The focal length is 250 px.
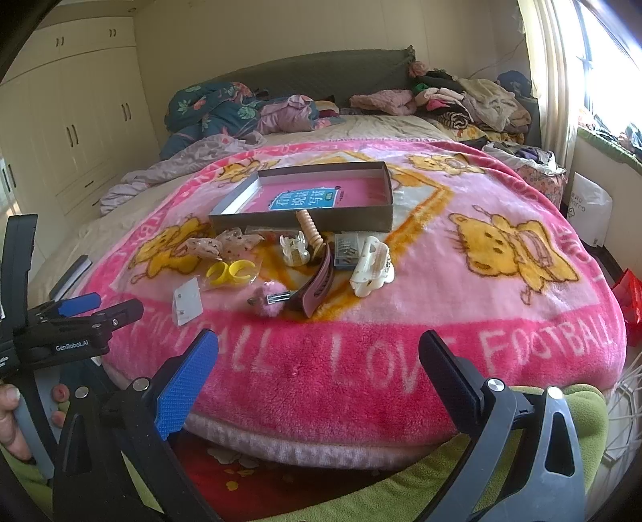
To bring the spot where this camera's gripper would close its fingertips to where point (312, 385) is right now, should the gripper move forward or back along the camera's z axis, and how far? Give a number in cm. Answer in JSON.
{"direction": "forward", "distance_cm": 7.3}

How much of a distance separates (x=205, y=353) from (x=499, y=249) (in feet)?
1.177

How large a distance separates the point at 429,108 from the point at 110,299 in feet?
6.337

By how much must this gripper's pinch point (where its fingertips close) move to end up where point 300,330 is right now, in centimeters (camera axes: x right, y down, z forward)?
(-1.9, 3.1, 11.7)

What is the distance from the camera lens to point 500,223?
1.095 ft

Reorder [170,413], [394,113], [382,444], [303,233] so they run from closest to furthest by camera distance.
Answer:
[170,413] → [382,444] → [303,233] → [394,113]

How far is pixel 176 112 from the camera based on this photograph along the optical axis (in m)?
1.154

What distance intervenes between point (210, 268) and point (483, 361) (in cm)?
34.3

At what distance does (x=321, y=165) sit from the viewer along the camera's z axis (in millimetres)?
523

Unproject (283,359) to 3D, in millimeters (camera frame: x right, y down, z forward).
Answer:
(-33, 91, 223)

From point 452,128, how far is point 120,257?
1817mm

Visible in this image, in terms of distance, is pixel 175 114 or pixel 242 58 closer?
pixel 175 114

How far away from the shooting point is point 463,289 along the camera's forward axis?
243 millimetres

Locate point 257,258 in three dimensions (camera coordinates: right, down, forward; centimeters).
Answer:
(-8.4, -0.7, 33.6)

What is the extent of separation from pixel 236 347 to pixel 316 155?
2.074 ft

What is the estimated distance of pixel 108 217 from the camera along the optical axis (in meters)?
0.777

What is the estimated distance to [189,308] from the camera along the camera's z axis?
273mm

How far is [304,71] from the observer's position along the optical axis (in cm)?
167.6

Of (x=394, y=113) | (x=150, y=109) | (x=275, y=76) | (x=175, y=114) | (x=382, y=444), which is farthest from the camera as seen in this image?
(x=150, y=109)

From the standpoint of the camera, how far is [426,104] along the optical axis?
1369mm

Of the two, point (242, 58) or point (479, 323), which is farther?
point (242, 58)

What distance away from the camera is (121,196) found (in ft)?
2.850

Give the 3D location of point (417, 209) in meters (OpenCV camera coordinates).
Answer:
(0.165, -0.092, 0.384)

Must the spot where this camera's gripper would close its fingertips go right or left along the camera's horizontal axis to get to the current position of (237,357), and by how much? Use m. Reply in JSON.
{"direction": "left", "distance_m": 0.084}

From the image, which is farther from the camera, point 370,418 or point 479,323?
point 479,323

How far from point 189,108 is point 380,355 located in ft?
5.527

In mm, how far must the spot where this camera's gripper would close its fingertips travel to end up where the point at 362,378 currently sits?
102
